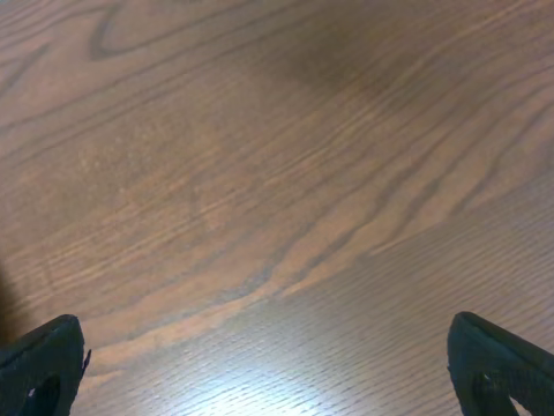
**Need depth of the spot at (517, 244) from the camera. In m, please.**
0.277 m

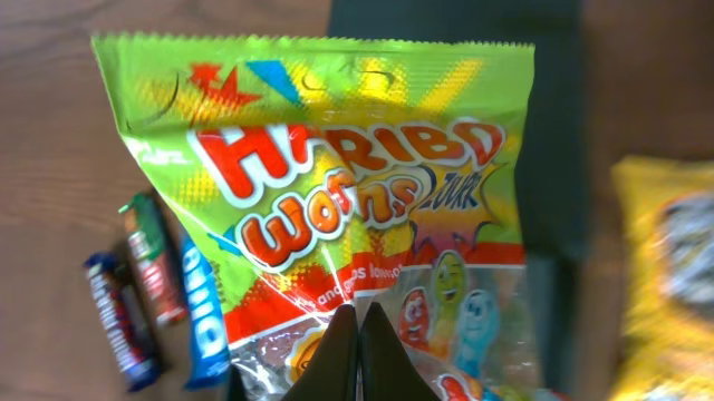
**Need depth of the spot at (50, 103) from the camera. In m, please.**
0.457 m

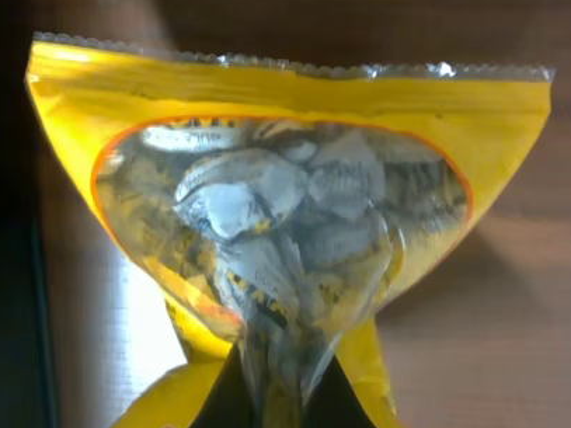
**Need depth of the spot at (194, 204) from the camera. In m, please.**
0.099 m

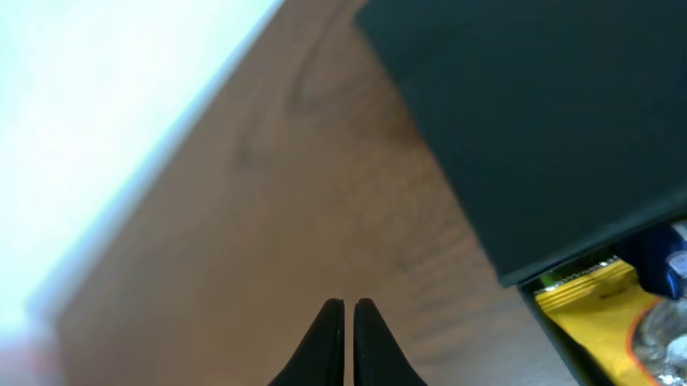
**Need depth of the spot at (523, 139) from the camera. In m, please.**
0.181 m

